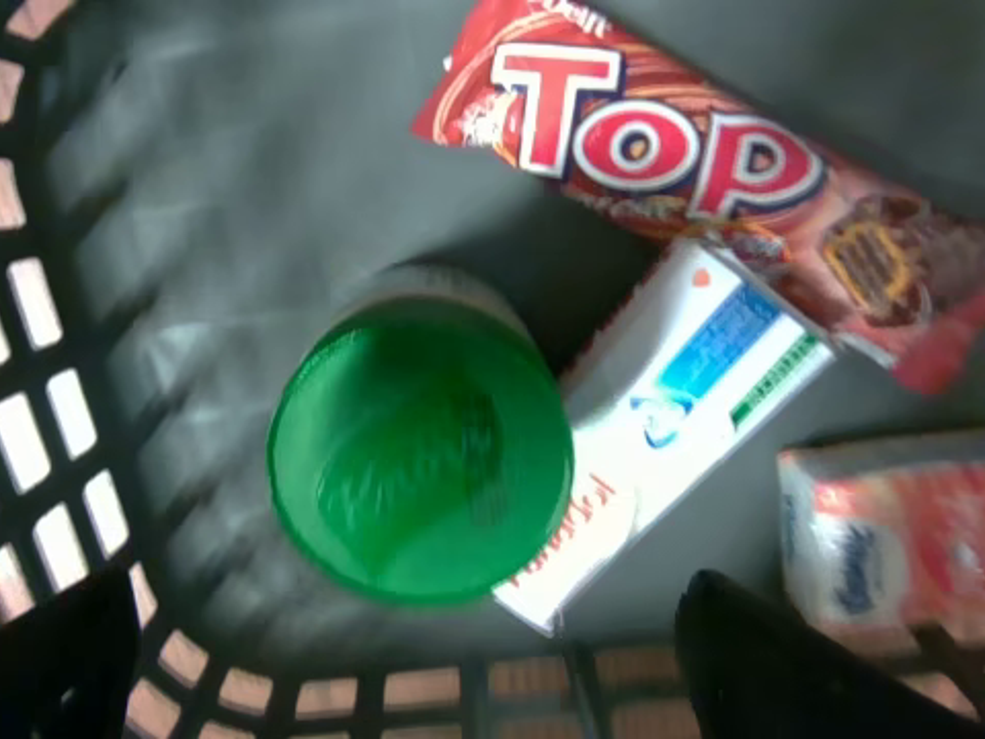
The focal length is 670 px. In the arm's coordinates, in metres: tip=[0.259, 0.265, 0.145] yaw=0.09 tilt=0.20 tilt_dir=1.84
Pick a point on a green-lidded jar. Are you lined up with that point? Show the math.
Green-lidded jar: pixel (421, 448)
Where the gripper would land: (404, 481)
Offset right in the picture ≈ 0.003 m
Offset up in the picture ≈ 0.007 m
Picture right, in the arm's axes = (cos(yaw), sin(yaw)) = (cos(0.09), sin(0.09)) = (0.996, 0.090)
Picture up, in the arm's axes = (-sin(yaw), cos(yaw)) = (-0.090, 0.996)
Move = offset right * picture right + offset up * picture up = 0.003 * (0.996, 0.090) + 0.007 * (-0.090, 0.996) = (0.002, 0.007) m
Target = tip + move = (0.259, 0.265) + (0.002, 0.007) = (0.261, 0.272) m
Length of the move = sqrt(0.002^2 + 0.007^2) = 0.007 m
Lined up (within 0.02 m)? 0.007 < 0.02, so yes
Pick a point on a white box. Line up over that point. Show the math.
White box: pixel (708, 352)
Where the gripper would land: (404, 481)
Offset right in the picture ≈ 0.082 m
Offset up in the picture ≈ 0.016 m
Picture right, in the arm's axes = (cos(yaw), sin(yaw)) = (cos(0.09), sin(0.09)) = (0.996, 0.090)
Picture up, in the arm's axes = (-sin(yaw), cos(yaw)) = (-0.090, 0.996)
Move = offset right * picture right + offset up * picture up = 0.082 * (0.996, 0.090) + 0.016 * (-0.090, 0.996) = (0.080, 0.023) m
Target = tip + move = (0.259, 0.265) + (0.080, 0.023) = (0.339, 0.288) m
Length of the move = sqrt(0.080^2 + 0.023^2) = 0.083 m
Lined up before moving (within 0.02 m)? 0.083 >= 0.02, so no
